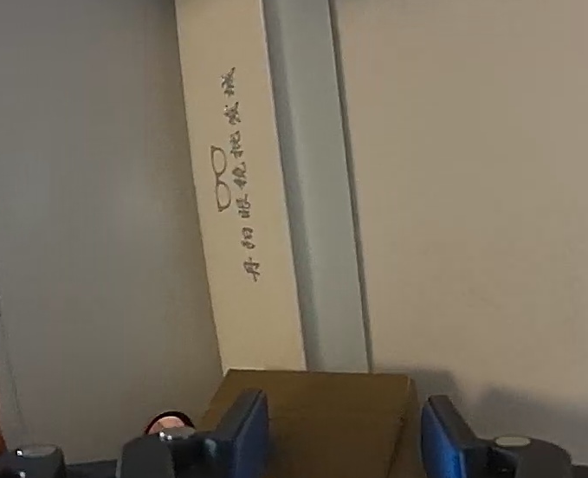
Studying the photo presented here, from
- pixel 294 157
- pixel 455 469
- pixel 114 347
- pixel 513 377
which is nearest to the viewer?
pixel 455 469

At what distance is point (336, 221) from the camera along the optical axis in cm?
20.7

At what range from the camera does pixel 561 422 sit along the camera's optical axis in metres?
0.16

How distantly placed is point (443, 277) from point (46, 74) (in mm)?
143

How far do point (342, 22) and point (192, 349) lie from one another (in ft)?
0.43

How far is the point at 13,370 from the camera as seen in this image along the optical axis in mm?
196

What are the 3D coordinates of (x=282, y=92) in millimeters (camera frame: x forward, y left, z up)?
(191, 4, 44)

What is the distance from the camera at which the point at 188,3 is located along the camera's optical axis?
21.1 cm

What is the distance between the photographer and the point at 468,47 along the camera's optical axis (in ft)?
0.54

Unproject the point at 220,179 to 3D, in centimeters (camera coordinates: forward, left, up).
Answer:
(21.2, 2.4, 1.9)

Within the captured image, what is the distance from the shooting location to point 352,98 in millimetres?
199

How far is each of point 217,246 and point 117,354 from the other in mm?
53

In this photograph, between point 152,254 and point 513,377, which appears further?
point 152,254

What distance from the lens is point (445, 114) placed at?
175 mm

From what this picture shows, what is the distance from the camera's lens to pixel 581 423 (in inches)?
6.22

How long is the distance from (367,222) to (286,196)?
0.094 feet

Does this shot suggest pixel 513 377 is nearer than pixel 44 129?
Yes

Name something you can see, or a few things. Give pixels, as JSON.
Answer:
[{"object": "glasses case", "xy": [270, 141]}, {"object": "small brown box", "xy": [331, 453]}]
